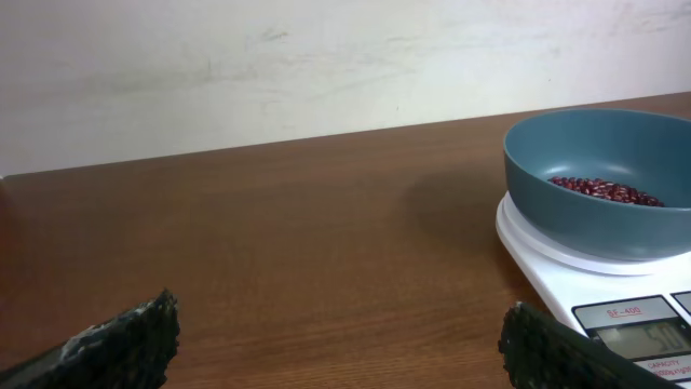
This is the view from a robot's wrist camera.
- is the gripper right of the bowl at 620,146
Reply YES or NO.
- NO
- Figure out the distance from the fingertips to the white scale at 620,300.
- 25.5 centimeters
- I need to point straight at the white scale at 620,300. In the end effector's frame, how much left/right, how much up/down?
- 19.8 centimeters to the right / 10.6 centimeters down
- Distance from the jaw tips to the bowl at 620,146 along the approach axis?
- 24.9 centimeters
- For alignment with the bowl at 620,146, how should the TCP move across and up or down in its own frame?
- 26.3 centimeters to the right / 3.2 centimeters down
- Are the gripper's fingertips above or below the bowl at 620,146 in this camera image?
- below
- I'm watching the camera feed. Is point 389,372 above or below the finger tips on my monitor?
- below
